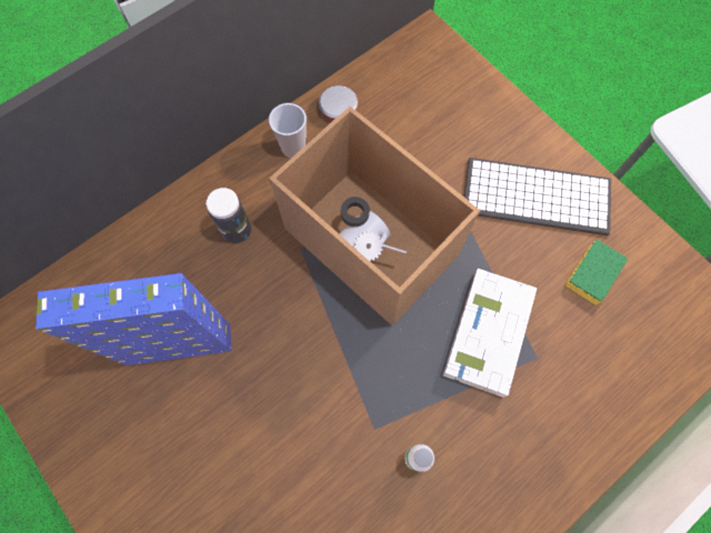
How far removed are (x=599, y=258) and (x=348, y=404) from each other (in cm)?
56.9

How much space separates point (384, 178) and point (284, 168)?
228 millimetres

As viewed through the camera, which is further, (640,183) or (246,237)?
(640,183)

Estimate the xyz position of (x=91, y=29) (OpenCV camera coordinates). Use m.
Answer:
(-1.091, -0.981, 2.295)

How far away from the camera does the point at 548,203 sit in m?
1.153

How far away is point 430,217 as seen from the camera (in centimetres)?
107.0

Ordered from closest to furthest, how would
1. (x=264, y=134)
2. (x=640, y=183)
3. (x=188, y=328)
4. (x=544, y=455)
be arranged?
(x=188, y=328) < (x=544, y=455) < (x=264, y=134) < (x=640, y=183)

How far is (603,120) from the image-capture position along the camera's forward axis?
2130 mm

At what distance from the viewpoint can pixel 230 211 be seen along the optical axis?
1.020 metres

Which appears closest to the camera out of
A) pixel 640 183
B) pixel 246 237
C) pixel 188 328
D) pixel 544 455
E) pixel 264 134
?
pixel 188 328

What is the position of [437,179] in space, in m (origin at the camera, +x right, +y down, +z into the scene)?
(0.139, -0.148, 0.943)

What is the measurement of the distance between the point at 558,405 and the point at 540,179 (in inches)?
18.26

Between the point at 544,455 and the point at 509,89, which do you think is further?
the point at 509,89

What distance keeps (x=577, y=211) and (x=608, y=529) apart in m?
0.596

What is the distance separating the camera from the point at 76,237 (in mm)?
1118

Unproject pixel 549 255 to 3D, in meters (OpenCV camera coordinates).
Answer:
(0.395, -0.021, 1.130)

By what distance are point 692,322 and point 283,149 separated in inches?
35.06

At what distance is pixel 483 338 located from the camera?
1.037 m

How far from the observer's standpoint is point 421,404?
1.034 metres

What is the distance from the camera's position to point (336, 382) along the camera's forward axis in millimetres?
1050

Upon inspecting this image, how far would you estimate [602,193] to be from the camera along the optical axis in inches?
45.54

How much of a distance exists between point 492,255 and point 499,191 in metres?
0.140

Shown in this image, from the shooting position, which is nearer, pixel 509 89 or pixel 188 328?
pixel 188 328
